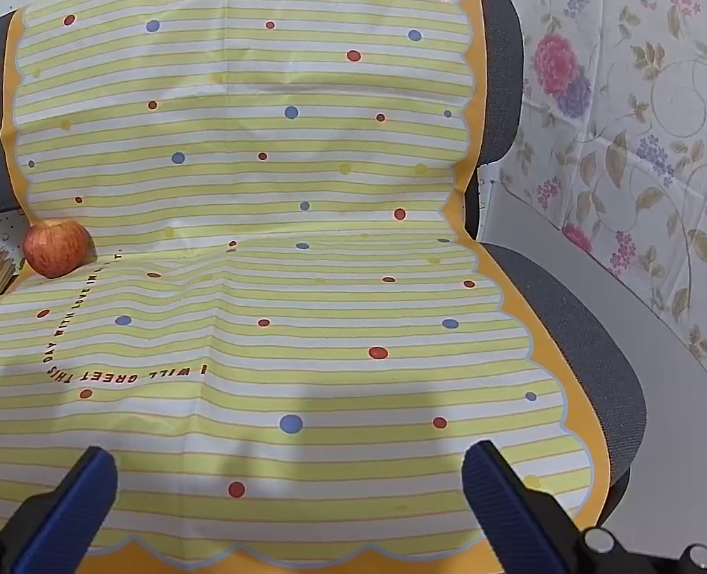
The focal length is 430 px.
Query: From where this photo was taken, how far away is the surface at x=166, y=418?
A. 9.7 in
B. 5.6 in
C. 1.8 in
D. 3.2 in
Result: A. 9.7 in
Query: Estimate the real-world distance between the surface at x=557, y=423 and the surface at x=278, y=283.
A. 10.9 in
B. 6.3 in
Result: A. 10.9 in
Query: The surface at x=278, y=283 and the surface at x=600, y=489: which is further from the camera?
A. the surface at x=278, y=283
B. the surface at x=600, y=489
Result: A. the surface at x=278, y=283
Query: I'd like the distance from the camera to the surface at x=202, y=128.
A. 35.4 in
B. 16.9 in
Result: B. 16.9 in
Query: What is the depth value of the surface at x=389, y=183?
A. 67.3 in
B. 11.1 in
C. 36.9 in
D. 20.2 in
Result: D. 20.2 in
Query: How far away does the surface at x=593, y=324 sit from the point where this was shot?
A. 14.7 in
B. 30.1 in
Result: A. 14.7 in
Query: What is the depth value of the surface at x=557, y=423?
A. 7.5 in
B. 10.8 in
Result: B. 10.8 in
